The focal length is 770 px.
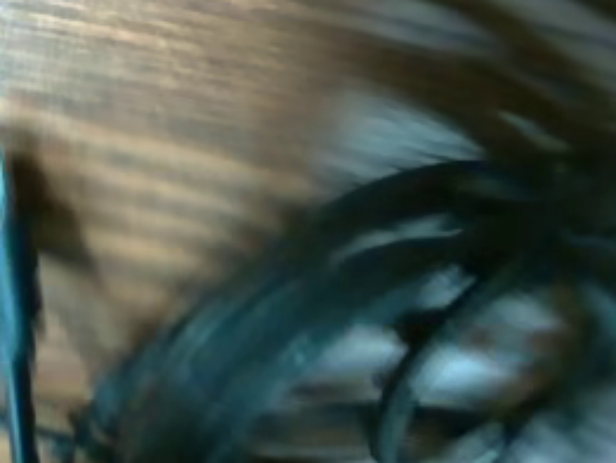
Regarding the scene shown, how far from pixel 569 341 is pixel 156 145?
69 millimetres

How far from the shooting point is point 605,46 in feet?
0.286

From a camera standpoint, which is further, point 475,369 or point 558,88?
point 475,369

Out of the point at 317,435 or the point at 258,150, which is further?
the point at 317,435

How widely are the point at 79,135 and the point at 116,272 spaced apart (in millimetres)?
21

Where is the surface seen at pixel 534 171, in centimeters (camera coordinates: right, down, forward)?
(2.6, -0.7, 9.7)

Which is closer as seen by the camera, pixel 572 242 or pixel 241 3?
pixel 241 3

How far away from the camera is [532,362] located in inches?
4.75

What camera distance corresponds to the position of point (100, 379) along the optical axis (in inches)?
4.26

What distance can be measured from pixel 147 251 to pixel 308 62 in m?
0.031

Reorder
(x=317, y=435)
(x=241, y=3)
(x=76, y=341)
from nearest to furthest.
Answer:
(x=241, y=3), (x=76, y=341), (x=317, y=435)

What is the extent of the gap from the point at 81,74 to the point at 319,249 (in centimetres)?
3.8

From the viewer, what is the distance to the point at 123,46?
76 millimetres

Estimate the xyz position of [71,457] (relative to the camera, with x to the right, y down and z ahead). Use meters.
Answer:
(-0.038, 0.036, 0.119)

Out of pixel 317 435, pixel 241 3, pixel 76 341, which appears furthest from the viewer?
pixel 317 435

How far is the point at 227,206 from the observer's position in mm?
92

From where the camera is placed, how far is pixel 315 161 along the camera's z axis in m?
0.090

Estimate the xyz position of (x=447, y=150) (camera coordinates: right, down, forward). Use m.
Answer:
(0.015, -0.009, 0.092)

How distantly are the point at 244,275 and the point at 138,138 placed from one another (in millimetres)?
25

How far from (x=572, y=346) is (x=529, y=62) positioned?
50 mm

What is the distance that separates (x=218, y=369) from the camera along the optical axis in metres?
0.109

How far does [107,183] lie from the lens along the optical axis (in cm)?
8.6

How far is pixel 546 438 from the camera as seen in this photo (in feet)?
0.441
